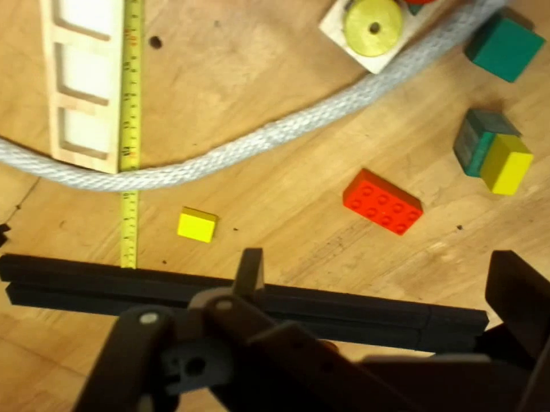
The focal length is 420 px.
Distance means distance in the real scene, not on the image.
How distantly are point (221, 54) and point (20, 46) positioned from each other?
0.493 ft

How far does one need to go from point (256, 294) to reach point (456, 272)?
13.66 inches

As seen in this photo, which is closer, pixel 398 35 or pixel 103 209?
pixel 398 35

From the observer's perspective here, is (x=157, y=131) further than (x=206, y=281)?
No

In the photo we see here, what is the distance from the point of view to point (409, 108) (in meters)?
0.322

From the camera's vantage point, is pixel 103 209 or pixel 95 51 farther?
pixel 103 209

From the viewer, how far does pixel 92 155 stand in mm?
365

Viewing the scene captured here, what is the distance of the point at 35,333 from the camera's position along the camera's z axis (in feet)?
1.789

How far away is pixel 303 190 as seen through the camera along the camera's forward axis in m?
0.378

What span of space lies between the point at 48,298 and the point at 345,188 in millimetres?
347

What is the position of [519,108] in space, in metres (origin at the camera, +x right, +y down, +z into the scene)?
(0.188, -0.075, 0.313)

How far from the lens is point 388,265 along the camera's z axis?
422mm

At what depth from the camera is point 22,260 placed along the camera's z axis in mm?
457

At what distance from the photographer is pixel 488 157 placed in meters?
0.291

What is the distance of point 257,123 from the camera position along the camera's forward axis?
0.344 metres

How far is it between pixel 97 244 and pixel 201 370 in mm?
365

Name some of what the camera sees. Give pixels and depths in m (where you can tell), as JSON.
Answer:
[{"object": "red brick", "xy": [382, 201], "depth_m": 0.352}, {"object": "rope", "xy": [274, 134]}]

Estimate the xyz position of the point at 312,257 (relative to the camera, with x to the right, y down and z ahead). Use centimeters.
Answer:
(3.9, 5.3, 42.6)
